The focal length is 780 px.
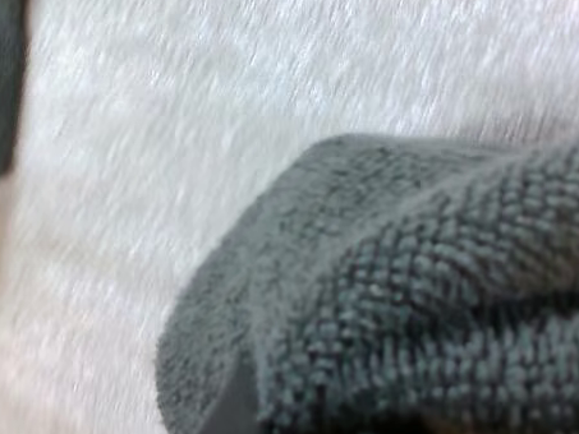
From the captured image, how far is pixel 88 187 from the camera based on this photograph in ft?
1.220

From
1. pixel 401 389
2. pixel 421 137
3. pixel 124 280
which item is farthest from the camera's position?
pixel 124 280

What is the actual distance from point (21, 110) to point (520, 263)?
343mm

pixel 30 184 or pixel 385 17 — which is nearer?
pixel 385 17

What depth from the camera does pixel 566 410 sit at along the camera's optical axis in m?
0.091

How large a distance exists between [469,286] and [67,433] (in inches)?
12.16

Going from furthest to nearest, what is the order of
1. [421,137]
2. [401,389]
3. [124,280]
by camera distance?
[124,280] > [421,137] > [401,389]

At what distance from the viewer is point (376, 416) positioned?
0.088 m

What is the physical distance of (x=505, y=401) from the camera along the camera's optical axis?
91mm

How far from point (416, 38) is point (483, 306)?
214 mm

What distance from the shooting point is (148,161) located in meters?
0.355

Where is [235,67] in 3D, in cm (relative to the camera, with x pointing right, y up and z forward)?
(-2.3, 6.5, 33.6)

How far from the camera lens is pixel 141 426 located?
34.2 cm

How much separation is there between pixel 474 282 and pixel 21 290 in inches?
13.04

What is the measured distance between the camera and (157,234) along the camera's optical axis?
13.72 inches

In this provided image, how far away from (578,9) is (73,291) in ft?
0.814

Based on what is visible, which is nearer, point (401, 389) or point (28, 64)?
point (401, 389)

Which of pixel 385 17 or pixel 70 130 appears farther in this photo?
pixel 70 130

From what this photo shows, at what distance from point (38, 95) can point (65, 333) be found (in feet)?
0.399

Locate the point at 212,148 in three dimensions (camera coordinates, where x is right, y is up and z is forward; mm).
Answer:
(-33, 30, 338)

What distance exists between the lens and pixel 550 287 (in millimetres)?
98

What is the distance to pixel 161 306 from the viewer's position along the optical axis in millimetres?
343

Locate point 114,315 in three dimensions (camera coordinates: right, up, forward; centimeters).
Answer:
(-8.1, -4.6, 35.6)
